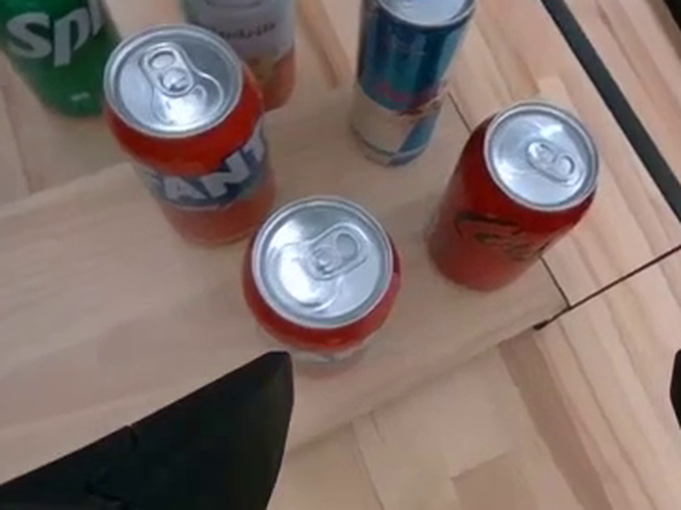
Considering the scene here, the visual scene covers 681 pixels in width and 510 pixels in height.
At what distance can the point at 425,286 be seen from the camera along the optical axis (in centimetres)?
36.6

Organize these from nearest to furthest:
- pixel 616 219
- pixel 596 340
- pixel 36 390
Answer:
pixel 36 390
pixel 596 340
pixel 616 219

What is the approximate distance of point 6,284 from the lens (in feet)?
1.182

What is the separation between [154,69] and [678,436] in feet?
1.278

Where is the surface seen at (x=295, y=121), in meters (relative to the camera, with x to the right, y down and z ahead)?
(-0.027, -0.086, 0.399)

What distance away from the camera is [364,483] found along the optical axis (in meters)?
0.371

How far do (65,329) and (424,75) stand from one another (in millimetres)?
236

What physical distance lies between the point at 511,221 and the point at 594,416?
0.201 m

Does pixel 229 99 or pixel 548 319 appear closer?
pixel 229 99

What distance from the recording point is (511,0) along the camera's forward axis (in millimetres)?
495

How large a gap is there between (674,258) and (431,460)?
9.48 inches

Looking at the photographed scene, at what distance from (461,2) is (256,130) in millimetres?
110

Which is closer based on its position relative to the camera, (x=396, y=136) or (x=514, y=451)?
(x=396, y=136)

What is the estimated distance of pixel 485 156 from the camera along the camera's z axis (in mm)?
259

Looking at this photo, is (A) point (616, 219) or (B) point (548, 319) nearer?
(B) point (548, 319)

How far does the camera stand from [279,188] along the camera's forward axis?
0.384 m

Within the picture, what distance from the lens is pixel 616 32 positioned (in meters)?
0.491

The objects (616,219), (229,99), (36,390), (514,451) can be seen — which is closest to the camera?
(229,99)

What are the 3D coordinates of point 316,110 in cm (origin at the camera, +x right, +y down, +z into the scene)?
(-1.4, -9.4, 40.2)

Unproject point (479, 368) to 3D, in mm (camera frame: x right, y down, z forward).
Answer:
(95, 76, 396)

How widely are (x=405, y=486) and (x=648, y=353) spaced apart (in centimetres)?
19.8

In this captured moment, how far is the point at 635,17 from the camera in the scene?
1.632 feet

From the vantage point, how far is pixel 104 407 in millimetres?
340
